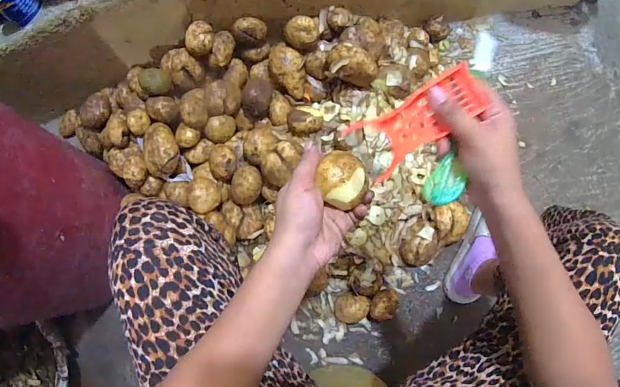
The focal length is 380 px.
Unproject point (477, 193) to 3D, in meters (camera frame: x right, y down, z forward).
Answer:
(0.141, 0.001, 0.300)

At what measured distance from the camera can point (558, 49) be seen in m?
0.765

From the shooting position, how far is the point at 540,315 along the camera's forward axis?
267mm

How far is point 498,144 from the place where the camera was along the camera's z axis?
0.925ft

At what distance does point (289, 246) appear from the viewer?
1.063 feet

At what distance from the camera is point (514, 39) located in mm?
797

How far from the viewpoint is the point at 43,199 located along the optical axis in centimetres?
46.4

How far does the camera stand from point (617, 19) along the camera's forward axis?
2.392 feet

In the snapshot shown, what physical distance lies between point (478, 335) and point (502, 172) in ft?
0.686

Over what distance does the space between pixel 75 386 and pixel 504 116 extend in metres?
1.021

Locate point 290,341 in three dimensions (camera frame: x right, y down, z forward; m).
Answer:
(-0.041, 0.311, 0.758)

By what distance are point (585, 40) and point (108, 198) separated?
1.186 metres

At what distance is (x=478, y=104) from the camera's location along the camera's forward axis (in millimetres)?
305

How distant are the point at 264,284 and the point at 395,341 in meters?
0.539

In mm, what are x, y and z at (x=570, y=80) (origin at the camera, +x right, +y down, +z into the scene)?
(648, -271, 756)

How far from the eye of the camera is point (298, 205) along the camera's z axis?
1.096 ft
